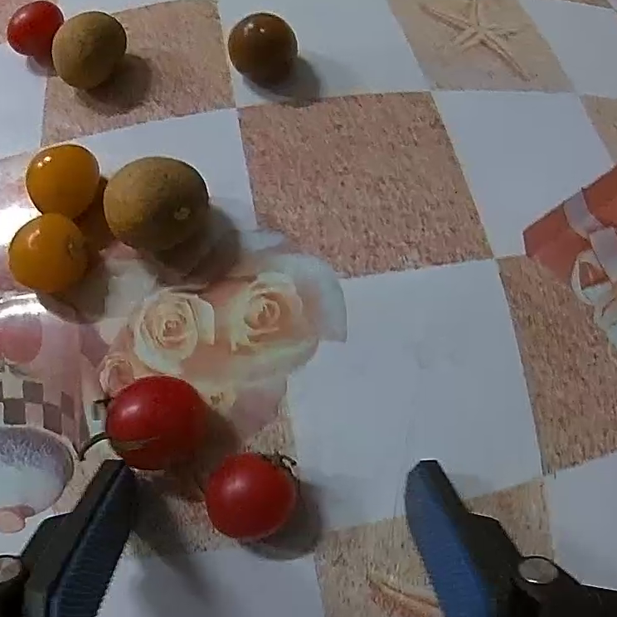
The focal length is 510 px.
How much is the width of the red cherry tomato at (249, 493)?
roughly 20 mm

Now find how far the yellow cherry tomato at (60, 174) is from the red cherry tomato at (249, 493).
roughly 96 mm

